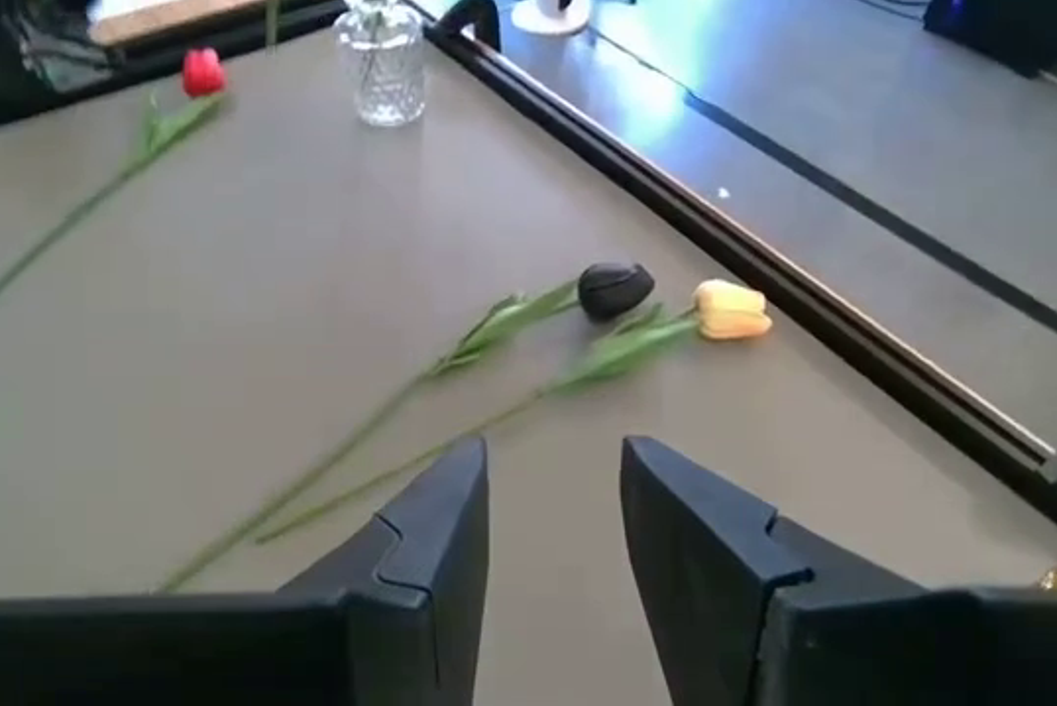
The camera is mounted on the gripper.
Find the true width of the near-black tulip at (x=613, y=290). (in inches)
1.8 inches

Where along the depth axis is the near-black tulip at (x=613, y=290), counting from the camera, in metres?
0.392 metres

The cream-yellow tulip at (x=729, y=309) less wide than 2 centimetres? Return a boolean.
false

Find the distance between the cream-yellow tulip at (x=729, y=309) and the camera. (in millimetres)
384 millimetres

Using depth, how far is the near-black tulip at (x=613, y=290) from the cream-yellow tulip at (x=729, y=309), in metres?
0.070 metres

